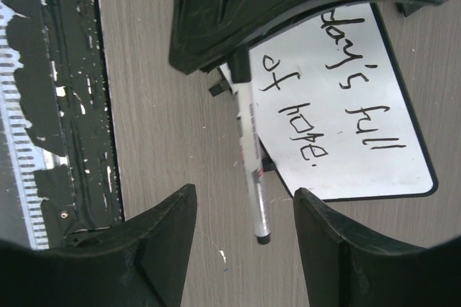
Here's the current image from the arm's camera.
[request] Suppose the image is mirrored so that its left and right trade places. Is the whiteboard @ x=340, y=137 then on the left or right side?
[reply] Left.
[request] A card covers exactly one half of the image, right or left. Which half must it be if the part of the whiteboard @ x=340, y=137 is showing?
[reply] Left.
